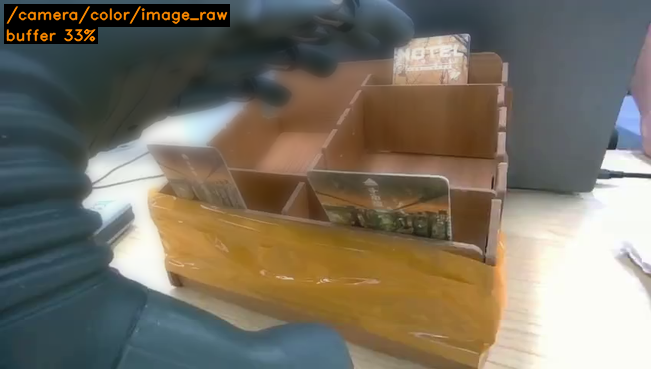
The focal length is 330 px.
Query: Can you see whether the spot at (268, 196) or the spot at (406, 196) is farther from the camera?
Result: spot at (268, 196)
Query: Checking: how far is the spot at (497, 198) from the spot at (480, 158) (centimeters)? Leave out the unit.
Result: 8.5
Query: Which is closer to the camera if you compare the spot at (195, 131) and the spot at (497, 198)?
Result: spot at (497, 198)
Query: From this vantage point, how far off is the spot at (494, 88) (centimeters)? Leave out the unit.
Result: 18.3
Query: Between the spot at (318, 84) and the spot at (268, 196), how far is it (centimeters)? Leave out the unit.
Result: 11.9
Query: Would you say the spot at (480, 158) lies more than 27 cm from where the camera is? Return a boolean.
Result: False
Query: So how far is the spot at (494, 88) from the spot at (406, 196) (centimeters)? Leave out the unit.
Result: 11.5
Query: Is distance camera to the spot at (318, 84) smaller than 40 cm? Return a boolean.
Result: True
